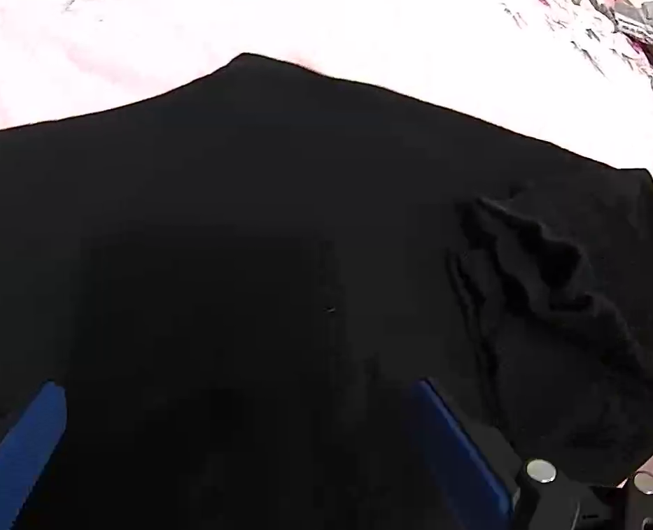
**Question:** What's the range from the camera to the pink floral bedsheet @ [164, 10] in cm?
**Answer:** It's about 22.5 cm away.

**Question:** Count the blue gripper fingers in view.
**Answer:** There are two blue gripper fingers.

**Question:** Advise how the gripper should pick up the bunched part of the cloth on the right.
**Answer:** Pinch a raised fold gently

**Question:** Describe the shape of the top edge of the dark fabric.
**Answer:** It rises to a low, rounded peak left of centre and slopes down on both sides.

